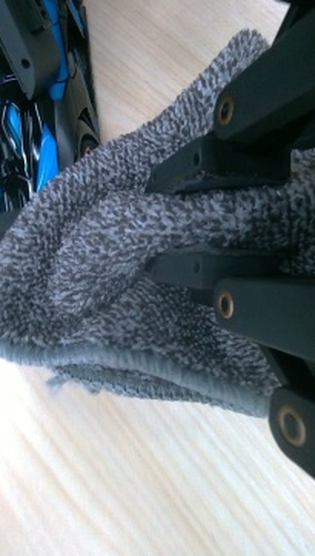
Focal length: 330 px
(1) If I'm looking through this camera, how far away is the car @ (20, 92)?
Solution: approx. 12.7 centimetres
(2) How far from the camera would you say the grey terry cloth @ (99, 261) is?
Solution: approx. 8.9 centimetres
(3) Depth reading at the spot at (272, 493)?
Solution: approx. 13.3 centimetres
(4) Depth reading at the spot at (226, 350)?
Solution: approx. 9.3 centimetres
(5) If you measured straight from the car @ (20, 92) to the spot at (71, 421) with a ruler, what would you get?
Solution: approx. 14.4 centimetres
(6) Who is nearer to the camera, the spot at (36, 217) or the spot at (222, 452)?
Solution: the spot at (36, 217)
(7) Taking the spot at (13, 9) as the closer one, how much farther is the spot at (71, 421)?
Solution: approx. 5.8 centimetres
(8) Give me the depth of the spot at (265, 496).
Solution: approx. 13.4 centimetres
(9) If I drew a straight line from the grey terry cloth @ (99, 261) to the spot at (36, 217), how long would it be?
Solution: approx. 2.4 centimetres
